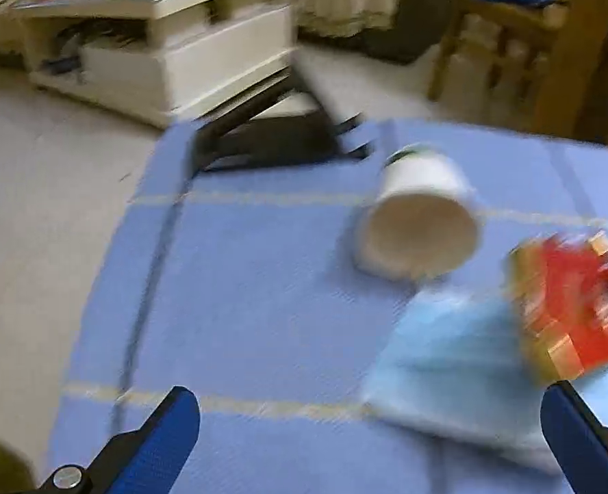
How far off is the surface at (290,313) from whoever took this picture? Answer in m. The surface at (290,313) sits about 0.236 m away.
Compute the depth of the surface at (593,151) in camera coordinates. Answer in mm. 353 mm, roughly.
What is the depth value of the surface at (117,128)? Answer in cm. About 126.9 cm from the camera.
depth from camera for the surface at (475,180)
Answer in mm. It's roughly 318 mm from the lens.
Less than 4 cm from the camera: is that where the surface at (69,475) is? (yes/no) No.
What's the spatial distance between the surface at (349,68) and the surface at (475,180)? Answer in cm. 134.7 cm or so.
